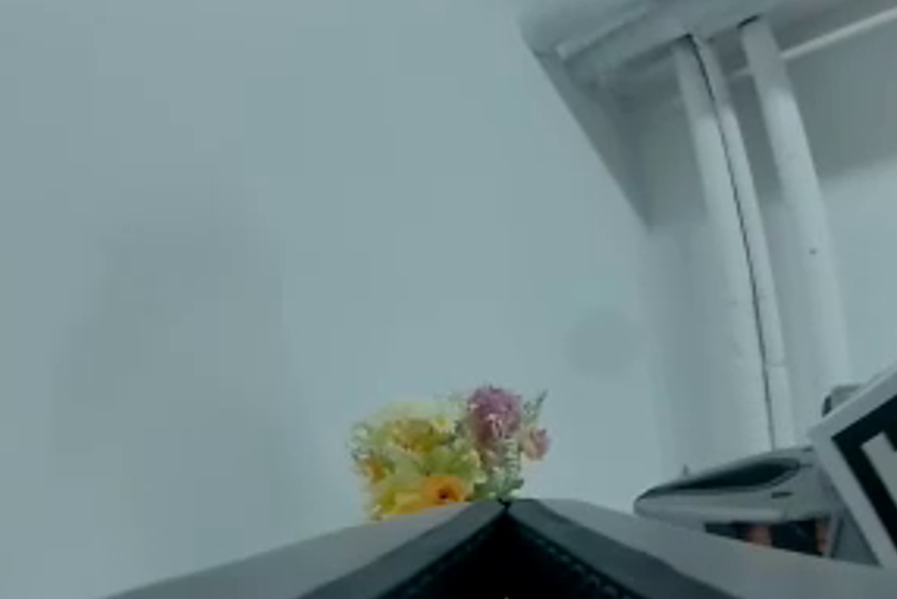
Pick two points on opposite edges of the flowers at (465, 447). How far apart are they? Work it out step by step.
Physical span ≈ 20.3 cm
Edge pixels: (356, 465), (542, 435)
Span in pixels = √((542 - 356)² + (465 - 435)²) = 188 px
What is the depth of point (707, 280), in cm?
131.7
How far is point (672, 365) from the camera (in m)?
1.345
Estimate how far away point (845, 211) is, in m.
1.051
